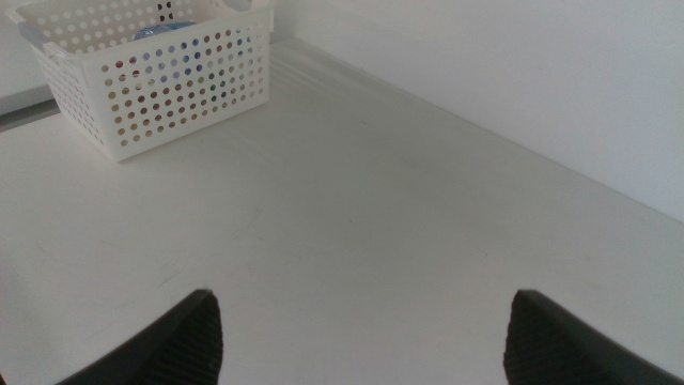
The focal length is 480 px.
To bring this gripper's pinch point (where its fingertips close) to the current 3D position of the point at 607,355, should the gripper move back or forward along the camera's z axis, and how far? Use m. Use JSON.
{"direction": "back", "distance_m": 0.034}

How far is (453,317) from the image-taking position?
0.431 m

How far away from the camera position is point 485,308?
43.9 cm

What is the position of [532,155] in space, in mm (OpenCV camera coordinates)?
(247, -48, 630)

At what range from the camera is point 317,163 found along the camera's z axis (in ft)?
1.978

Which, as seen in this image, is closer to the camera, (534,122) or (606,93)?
(606,93)

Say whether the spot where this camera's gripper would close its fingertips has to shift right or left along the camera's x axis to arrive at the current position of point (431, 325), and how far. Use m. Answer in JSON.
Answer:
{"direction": "right", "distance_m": 0.071}

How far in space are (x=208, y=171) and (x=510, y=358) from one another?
0.510 metres

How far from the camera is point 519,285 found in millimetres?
461

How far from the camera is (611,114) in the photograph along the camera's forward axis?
548mm

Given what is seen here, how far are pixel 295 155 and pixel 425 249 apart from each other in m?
0.215

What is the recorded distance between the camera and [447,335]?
1.365ft

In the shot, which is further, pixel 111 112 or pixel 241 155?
pixel 241 155

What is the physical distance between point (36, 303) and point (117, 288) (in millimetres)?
66

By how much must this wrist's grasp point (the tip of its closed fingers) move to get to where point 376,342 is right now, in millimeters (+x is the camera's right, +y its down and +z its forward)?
(23, 95, 290)

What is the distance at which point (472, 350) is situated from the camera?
40.6 centimetres

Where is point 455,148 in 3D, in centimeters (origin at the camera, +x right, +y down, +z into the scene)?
(15.0, -5.9, 63.8)

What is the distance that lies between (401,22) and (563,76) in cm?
24.3

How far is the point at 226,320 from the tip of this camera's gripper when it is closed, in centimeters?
33.0

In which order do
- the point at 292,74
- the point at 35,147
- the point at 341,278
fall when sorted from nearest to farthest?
the point at 341,278
the point at 35,147
the point at 292,74

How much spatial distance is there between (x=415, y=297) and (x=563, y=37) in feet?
1.112

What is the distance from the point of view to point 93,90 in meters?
0.506

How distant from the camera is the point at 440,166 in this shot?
606mm

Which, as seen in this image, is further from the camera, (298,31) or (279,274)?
(298,31)

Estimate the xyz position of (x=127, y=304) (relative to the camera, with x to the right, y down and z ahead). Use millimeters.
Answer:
(-189, 98, 429)

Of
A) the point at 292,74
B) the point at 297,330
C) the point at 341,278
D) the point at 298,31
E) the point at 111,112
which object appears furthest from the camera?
the point at 298,31

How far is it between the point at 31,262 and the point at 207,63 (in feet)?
0.962
